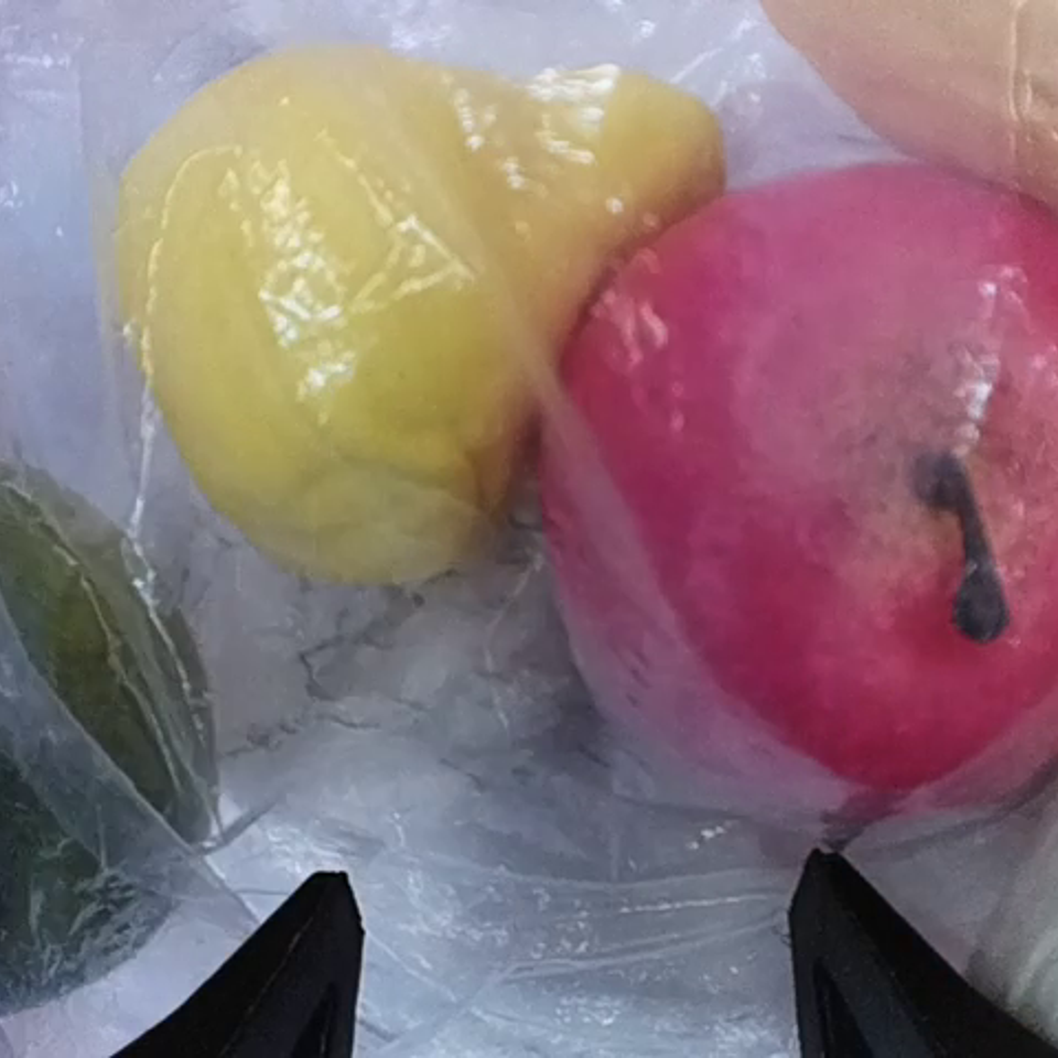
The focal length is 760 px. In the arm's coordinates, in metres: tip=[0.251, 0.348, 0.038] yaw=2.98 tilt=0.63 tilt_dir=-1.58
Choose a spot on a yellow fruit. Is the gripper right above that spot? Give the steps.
Yellow fruit: at (369, 236)
Going straight down, the gripper lands at: (593, 848)
Gap right in the image ≈ -0.016 m
Gap up in the image ≈ 0.076 m
Image right, in the arm's axes = (cos(yaw), sin(yaw)) = (cos(2.98), sin(2.98)) = (-0.987, 0.161)
Image up, in the arm's axes = (-sin(yaw), cos(yaw)) = (-0.161, -0.987)
Move = gap right × image right + gap up × image up = -0.016 × (-0.987, 0.161) + 0.076 × (-0.161, -0.987) = (0.004, -0.078) m
Target = tip + move = (0.251, 0.348) + (0.004, -0.078) = (0.255, 0.270) m
Distance to move = √(0.004² + (-0.078)²) = 0.078 m
Lined up (within 0.02 m)? 0.078 ≥ 0.02, so no
